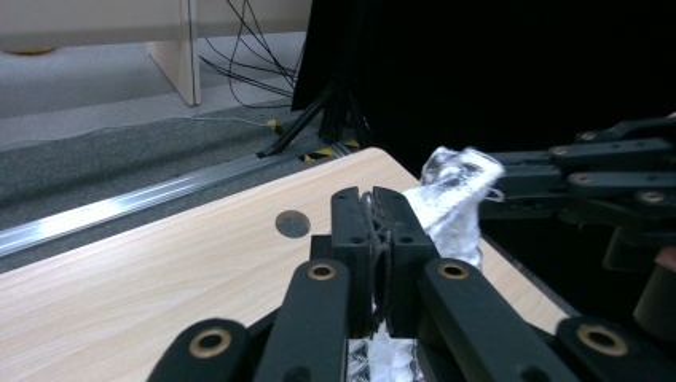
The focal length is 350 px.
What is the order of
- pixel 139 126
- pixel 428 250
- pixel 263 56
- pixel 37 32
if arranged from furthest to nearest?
1. pixel 263 56
2. pixel 139 126
3. pixel 37 32
4. pixel 428 250

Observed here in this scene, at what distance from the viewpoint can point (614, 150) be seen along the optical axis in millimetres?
161

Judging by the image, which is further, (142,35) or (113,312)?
(142,35)

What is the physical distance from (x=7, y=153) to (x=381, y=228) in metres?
1.628

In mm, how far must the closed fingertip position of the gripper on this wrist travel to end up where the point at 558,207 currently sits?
92

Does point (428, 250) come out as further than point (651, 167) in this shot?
No

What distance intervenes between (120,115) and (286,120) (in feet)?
2.383

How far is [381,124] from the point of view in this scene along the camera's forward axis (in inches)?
56.75

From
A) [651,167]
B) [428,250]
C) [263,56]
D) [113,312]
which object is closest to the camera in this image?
[428,250]

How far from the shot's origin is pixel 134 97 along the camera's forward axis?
1.585 metres

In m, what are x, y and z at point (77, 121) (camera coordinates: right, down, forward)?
(-1.059, -0.283, 1.393)

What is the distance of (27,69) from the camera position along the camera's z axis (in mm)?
1546

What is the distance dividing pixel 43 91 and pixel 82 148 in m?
0.428

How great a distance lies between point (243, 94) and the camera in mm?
1803

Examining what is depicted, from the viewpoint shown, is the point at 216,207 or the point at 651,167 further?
the point at 216,207

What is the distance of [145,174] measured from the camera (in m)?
1.299

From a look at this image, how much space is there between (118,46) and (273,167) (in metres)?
1.189

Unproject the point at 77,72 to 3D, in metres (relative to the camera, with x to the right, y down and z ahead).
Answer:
(-1.230, -0.562, 1.618)

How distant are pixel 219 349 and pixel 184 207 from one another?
4.253 ft

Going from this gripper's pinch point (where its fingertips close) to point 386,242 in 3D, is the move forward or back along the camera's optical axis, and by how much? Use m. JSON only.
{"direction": "back", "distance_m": 0.032}

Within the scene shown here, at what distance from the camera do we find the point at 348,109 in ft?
4.923

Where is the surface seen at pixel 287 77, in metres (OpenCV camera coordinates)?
(-0.290, -0.658, 1.991)

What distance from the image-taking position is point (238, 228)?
45.8 cm

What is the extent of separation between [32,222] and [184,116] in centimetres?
71.2

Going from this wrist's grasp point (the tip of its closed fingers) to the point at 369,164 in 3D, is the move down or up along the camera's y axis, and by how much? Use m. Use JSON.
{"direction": "up", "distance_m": 0.055}

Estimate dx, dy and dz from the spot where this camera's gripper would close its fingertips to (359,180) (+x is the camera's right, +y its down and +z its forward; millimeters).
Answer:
(26, -25, 466)

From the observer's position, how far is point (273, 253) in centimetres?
44.3
